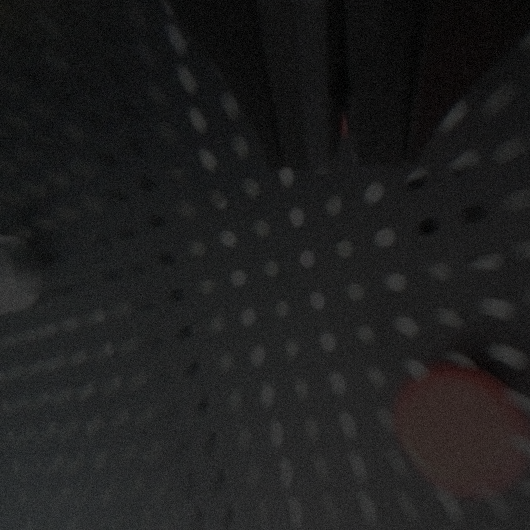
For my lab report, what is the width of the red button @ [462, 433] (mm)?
36 millimetres
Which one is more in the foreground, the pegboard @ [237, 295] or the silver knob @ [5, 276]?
The pegboard
